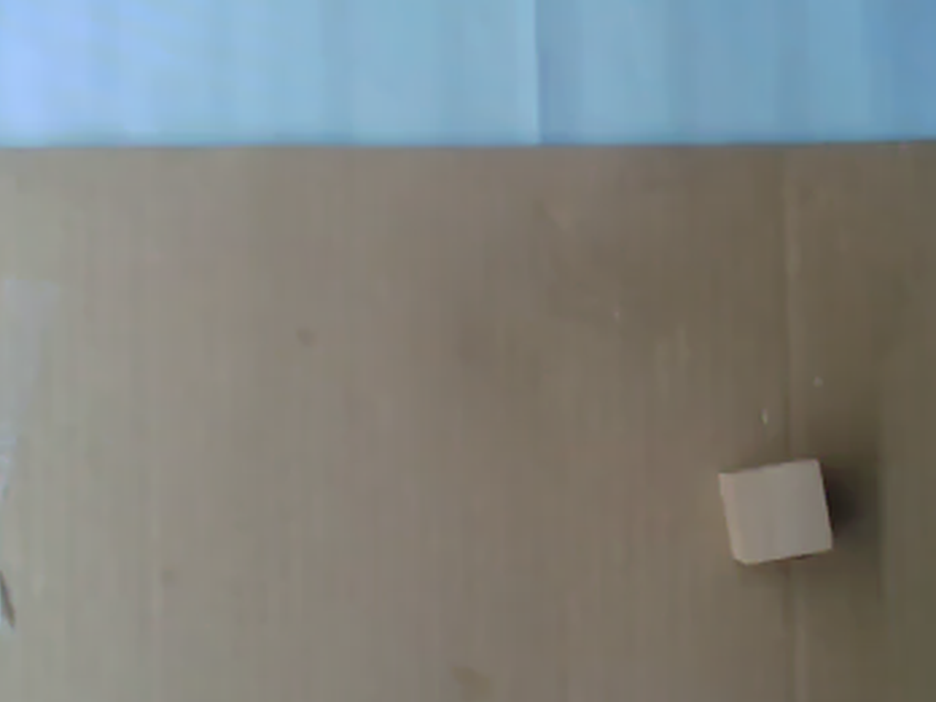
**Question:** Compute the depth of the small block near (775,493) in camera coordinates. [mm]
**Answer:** 395 mm

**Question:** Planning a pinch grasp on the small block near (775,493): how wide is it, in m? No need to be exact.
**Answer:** 0.03 m

